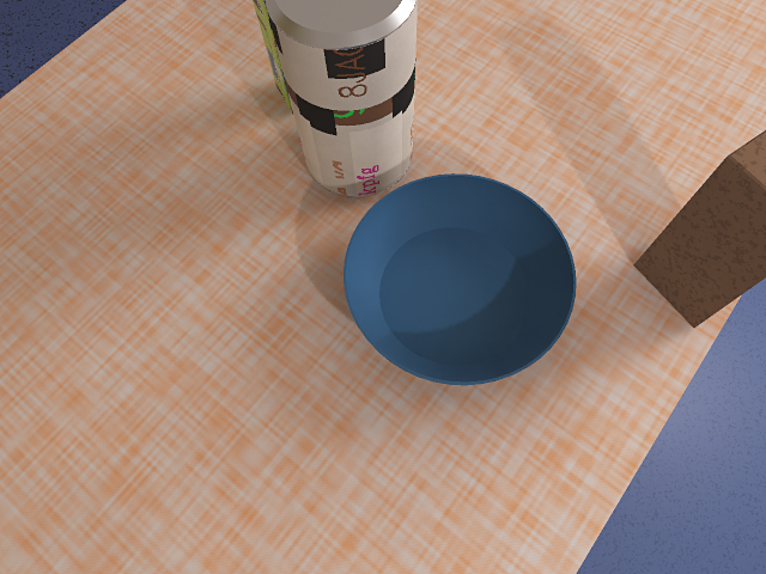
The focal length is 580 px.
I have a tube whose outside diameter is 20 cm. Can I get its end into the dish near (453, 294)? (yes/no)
no
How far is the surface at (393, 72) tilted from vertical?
0°
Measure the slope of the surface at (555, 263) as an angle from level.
64°
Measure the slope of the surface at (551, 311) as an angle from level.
59°
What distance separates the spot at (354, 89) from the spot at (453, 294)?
12 cm
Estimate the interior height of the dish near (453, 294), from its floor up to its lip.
3 cm
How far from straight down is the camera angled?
23°
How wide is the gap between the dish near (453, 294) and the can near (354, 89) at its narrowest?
2 cm
